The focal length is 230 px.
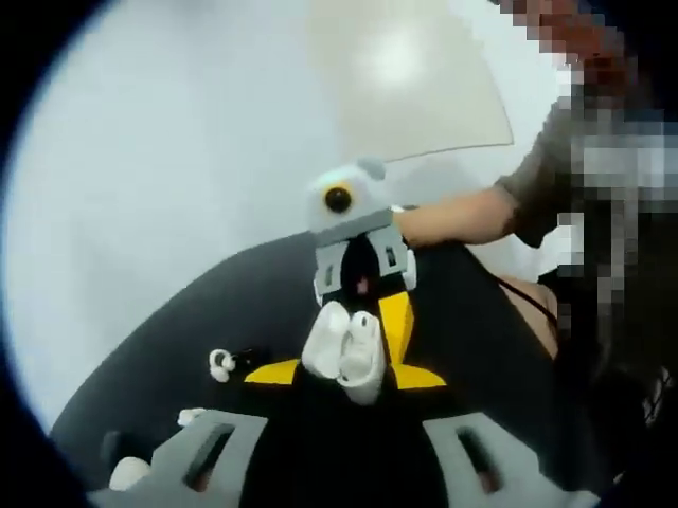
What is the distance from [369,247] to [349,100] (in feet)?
1.91

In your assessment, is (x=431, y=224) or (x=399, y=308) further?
(x=431, y=224)

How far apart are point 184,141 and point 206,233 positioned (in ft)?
1.16

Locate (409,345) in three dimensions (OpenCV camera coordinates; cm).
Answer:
(4.5, 6.1, 14.8)

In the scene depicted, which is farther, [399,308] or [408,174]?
[408,174]

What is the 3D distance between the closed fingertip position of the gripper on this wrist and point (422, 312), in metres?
0.09

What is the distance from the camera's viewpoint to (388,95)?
53.1 centimetres

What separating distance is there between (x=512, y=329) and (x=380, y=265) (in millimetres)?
114

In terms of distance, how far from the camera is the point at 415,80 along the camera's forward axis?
0.49m

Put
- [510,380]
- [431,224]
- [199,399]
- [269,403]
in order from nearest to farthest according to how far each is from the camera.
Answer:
[269,403] → [510,380] → [199,399] → [431,224]

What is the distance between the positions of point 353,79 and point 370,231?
60.4cm

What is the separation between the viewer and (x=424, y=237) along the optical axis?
0.953 ft

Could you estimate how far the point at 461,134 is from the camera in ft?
1.78

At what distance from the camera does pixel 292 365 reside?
0.337ft

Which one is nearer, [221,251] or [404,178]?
[404,178]

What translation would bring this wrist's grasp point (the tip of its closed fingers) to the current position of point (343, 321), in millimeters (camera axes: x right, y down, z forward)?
(1, -13, 10)

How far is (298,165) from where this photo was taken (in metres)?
0.66

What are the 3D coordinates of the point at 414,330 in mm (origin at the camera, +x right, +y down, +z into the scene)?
(53, 54, 161)

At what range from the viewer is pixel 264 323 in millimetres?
237

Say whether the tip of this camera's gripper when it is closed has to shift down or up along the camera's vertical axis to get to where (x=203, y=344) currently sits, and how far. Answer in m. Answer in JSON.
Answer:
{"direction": "down", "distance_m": 0.054}

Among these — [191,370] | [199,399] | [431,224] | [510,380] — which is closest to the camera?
[510,380]

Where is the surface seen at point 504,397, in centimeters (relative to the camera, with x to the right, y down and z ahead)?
(8.4, 7.3, 7.9)

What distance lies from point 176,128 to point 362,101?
0.64 m

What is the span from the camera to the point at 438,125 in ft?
1.79

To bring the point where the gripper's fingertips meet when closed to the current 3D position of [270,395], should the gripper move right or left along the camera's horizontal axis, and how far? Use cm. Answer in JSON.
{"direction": "left", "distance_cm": 2.7}

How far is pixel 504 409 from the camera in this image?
7.3cm

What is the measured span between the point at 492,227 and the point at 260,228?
2.340ft
